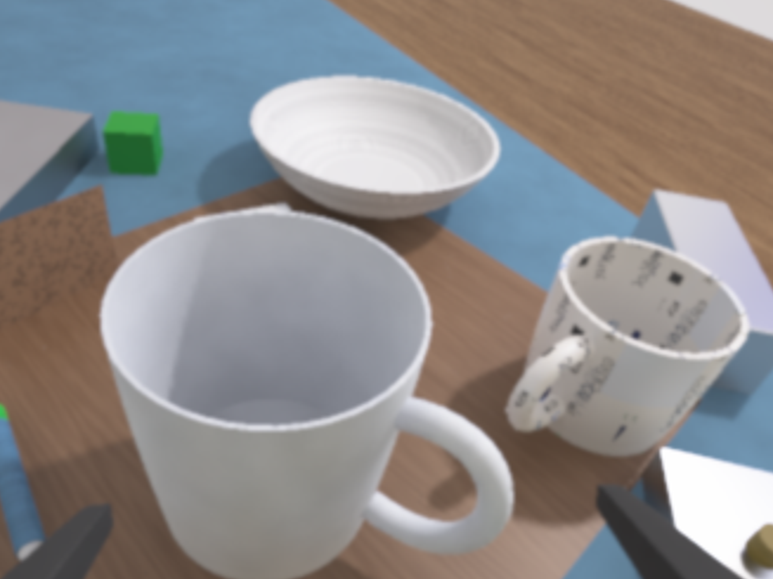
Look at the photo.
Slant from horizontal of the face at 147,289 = 88°
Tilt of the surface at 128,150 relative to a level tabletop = 90°
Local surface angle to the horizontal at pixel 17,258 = 90°
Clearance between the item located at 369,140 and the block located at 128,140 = 6.2 centimeters
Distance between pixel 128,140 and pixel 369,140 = 16.7 centimeters
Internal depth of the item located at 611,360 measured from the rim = 6.1 centimeters
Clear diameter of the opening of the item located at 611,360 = 7.1 centimeters
